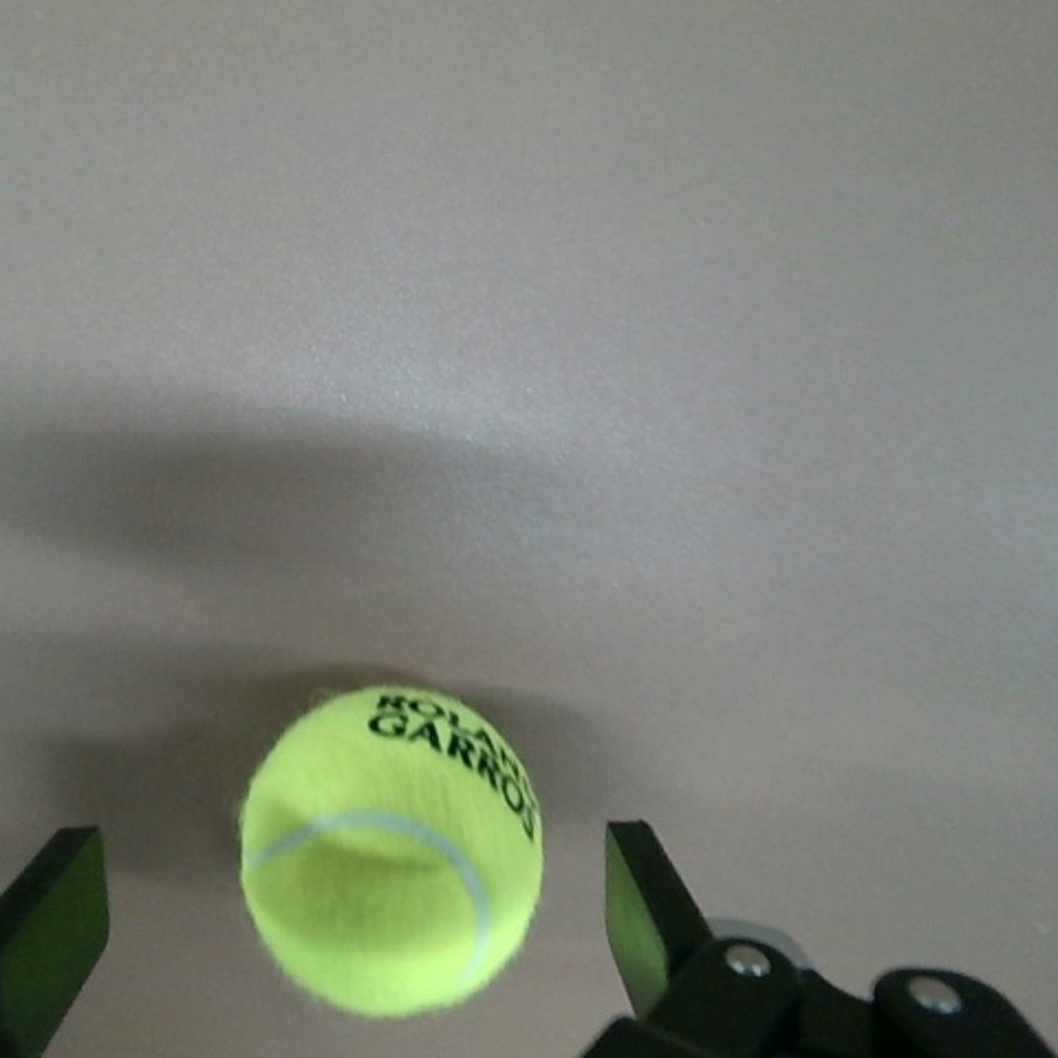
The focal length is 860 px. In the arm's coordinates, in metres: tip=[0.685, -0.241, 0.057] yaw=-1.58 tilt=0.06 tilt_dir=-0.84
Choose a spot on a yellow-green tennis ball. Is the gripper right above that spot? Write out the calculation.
Yellow-green tennis ball: pixel (393, 847)
Where the gripper would land: (357, 838)
Error right in the picture ≈ 0.007 m
Error up in the picture ≈ -0.002 m
Picture right, in the arm's axes = (cos(yaw), sin(yaw)) = (cos(-1.58), sin(-1.58)) = (-0.009, -1.000)
Picture up, in the arm's axes = (-sin(yaw), cos(yaw)) = (1.000, -0.009)
Move = error right * picture right + error up * picture up = 0.007 * (-0.009, -1.000) + (-0.002) * (1.000, -0.009) = (-0.002, -0.007) m
Target = tip + move = (0.685, -0.241) + (-0.002, -0.007) = (0.683, -0.248) m
Length of the move = sqrt((-0.002)^2 + (-0.007)^2) = 0.007 m
Lined up (within 0.02 m)? 0.007 < 0.02, so yes
